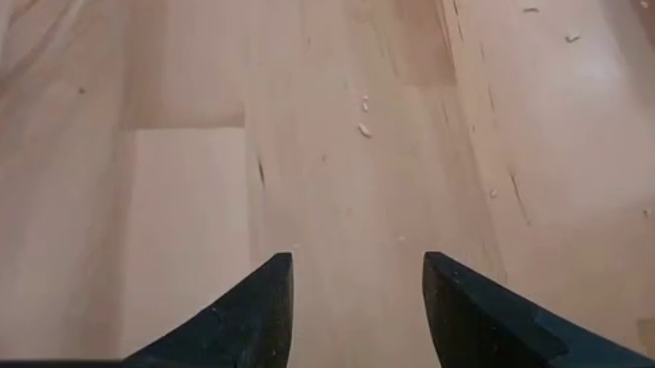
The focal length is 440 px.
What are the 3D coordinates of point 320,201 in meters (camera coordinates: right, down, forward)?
(-0.002, 0.006, 0.162)

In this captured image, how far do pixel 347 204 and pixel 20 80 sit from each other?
133 millimetres

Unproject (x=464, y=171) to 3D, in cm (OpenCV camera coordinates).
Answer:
(5.5, -0.5, 17.6)

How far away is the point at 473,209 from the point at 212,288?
0.101m

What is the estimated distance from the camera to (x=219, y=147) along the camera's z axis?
164 mm

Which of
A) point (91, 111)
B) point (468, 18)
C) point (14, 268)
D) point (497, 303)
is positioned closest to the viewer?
point (497, 303)

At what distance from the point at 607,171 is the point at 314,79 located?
0.131 meters

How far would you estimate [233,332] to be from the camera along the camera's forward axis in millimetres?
65

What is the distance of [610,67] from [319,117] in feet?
0.484

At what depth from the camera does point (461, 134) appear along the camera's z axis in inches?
7.20

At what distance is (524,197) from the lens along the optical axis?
175 mm

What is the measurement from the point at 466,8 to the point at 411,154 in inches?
3.54

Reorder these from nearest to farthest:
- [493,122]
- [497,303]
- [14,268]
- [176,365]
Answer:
[176,365] < [497,303] < [14,268] < [493,122]

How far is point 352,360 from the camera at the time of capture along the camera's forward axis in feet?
0.460

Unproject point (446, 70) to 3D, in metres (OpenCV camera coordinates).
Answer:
(0.053, -0.051, 0.196)

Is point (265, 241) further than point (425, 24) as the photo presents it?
No

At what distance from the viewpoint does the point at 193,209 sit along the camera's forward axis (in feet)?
0.503

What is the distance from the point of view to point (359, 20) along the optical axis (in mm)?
201

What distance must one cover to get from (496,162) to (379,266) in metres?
0.068

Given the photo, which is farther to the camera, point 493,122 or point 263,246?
point 493,122

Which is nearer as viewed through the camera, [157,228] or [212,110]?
[157,228]

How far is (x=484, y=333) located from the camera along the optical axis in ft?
0.245

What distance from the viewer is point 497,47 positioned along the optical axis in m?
0.206
